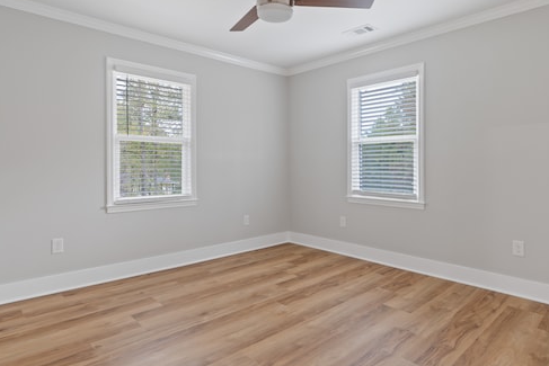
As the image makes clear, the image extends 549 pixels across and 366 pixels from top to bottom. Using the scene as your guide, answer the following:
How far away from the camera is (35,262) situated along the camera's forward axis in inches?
121

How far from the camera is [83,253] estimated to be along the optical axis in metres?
3.33

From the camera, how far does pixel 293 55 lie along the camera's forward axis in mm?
4321

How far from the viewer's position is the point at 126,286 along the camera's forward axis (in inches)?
131

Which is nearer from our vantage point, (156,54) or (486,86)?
(486,86)

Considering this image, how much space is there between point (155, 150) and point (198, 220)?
98 cm

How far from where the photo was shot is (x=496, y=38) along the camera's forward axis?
9.70 ft

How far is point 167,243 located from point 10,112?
6.32 feet

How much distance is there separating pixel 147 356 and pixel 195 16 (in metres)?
2.84

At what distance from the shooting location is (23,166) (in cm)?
298

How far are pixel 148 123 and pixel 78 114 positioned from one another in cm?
67

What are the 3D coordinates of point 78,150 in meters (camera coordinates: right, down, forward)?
(-1.87, -0.32, 3.26)

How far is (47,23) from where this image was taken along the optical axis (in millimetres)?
3031

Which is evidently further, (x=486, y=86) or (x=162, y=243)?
(x=162, y=243)

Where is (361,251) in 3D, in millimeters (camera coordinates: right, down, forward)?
(1082, 844, 4184)

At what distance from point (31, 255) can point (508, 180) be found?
14.1 ft

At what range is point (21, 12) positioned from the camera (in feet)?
9.53

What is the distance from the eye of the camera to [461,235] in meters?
3.29

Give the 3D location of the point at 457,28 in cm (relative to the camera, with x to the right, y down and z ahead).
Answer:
(181, -153, 319)

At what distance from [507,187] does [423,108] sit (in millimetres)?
1116

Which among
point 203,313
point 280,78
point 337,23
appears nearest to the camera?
point 203,313

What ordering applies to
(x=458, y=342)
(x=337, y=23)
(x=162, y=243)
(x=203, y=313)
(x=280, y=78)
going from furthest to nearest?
(x=280, y=78) → (x=162, y=243) → (x=337, y=23) → (x=203, y=313) → (x=458, y=342)

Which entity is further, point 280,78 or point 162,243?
point 280,78
